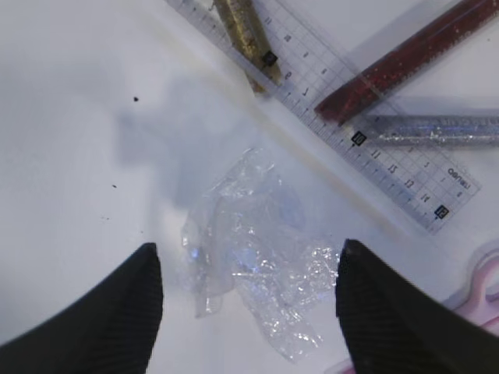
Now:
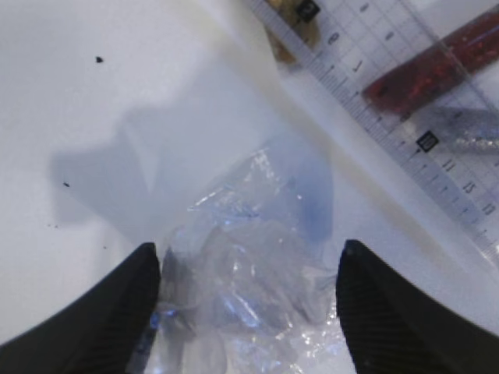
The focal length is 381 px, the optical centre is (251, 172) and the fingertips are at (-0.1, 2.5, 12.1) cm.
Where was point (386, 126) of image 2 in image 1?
[329, 130]
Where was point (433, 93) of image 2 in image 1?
[359, 107]
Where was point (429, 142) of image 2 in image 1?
[360, 139]
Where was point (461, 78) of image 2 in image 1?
[376, 95]
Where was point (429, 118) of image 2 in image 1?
[358, 122]
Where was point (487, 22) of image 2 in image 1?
[391, 57]
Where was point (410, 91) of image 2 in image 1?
[343, 106]
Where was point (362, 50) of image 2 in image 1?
[308, 81]
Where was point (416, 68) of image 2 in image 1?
[345, 91]
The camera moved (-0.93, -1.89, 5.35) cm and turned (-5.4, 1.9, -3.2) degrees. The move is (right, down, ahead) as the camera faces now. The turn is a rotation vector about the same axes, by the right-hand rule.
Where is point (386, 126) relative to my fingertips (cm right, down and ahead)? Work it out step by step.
Match in image 1: (329, 130)
Lens distortion: small
Without the rotation = (329, 130) rotated by (5.4, -1.9, 3.2) degrees = (320, 98)
Disparity in x = 320 - 386 = -66 px
Pixels from centre = 320 - 251 = 69 px
Depth = (focal length × move right - pixels from centre × move ahead) / disparity = (381 × (-0.93) - 69 × 5.35) / (-66) = (-354.33 - 369.15) / (-66) = -723.48 / (-66) = 11.0 cm
Right of the camera = (x - centre x) × depth / focal length = (386 - 251) × 11.0 / 381 = 3.9 cm
Down from the camera = (y - centre y) × depth / focal length = (126 - 172) × 11.0 / 381 = -1.3 cm
Offset = (right, down, depth) - fingertips = (3.9, -1.3, 11.0) - (-0.1, 2.5, 12.1) = (4.0, -3.8, -1.1) cm
Is that point where the fingertips would close? no
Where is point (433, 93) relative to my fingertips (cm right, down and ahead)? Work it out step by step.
Match in image 1: (359, 107)
Lens distortion: small
Without the rotation = (359, 107) rotated by (5.4, -1.9, 3.2) degrees = (352, 76)
Disparity in x = 352 - 433 = -81 px
Pixels from centre = 352 - 251 = 101 px
Depth = (focal length × move right - pixels from centre × move ahead) / disparity = (381 × (-0.93) - 101 × 5.35) / (-81) = (-354.33 - 540.35) / (-81) = -894.68 / (-81) = 11.0 cm
Right of the camera = (x - centre x) × depth / focal length = (433 - 251) × 11.0 / 381 = 5.3 cm
Down from the camera = (y - centre y) × depth / focal length = (93 - 172) × 11.0 / 381 = -2.3 cm
Offset = (right, down, depth) - fingertips = (5.3, -2.3, 11.0) - (-0.1, 2.5, 12.1) = (5.4, -4.8, -1.1) cm
Is that point where the fingertips would close? no
